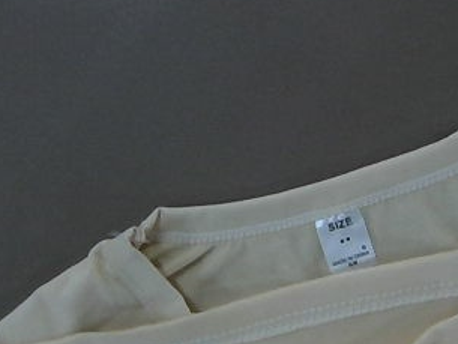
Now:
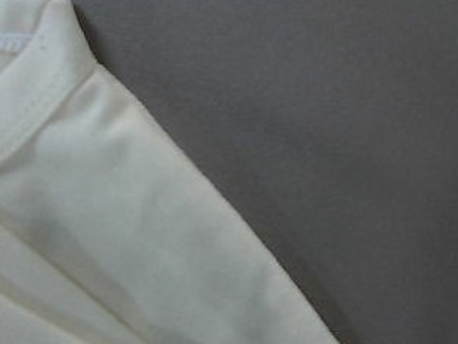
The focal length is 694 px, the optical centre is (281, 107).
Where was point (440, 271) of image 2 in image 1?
out of view
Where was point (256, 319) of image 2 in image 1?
out of view
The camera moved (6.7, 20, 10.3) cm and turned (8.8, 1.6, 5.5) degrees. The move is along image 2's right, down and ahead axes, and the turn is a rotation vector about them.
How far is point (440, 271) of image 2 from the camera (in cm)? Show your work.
Same point in image 1: out of view, so can't triangulate
Depth ≈ 16.7 cm
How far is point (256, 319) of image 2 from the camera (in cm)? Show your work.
Same point in image 1: out of view, so can't triangulate
Depth ≈ 16.5 cm
